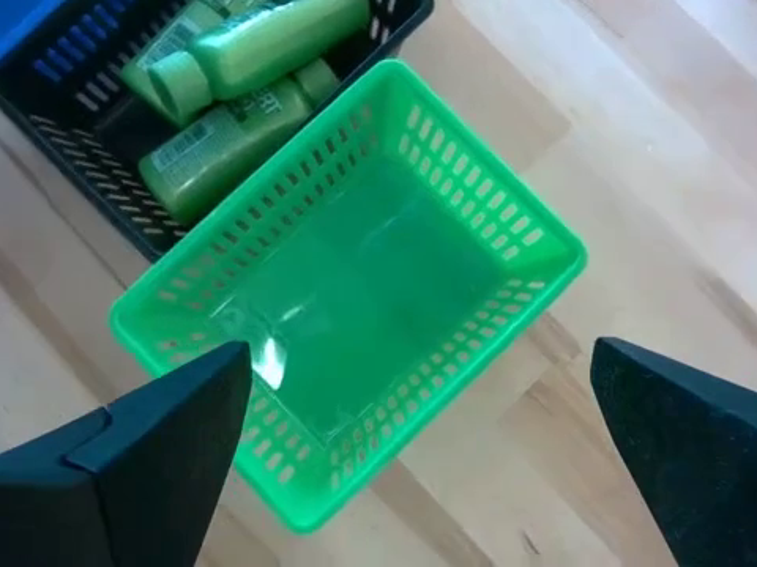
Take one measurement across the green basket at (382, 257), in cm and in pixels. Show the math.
Real span: about 11.2 cm
Edges: (244, 182), (450, 400)
Span in pixels = sqrt((450 - 244)^2 + (400 - 182)^2) = 300 px
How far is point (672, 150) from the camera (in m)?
0.257
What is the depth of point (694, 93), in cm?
26.0
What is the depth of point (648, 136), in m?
0.258
